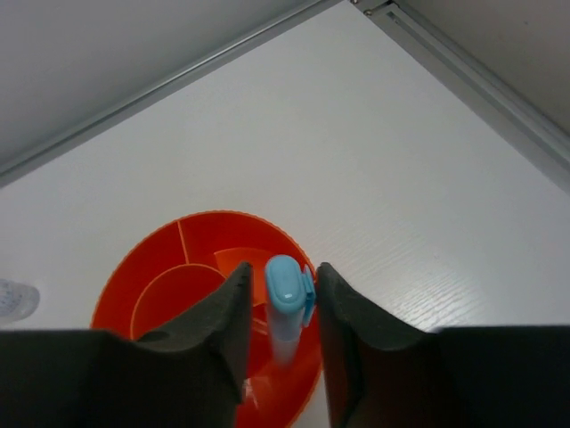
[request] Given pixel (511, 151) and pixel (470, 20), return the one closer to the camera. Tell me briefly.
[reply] Should be pixel (511, 151).
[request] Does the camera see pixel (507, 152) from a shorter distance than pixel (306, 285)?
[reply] no
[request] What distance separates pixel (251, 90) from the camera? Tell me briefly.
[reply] Somewhere near 15.8 in.
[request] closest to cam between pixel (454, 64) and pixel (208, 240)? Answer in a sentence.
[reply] That's pixel (208, 240).
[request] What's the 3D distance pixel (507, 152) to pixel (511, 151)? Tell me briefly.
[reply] 0.2 in
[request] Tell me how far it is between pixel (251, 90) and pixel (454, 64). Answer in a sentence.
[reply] The distance is about 8.9 in.
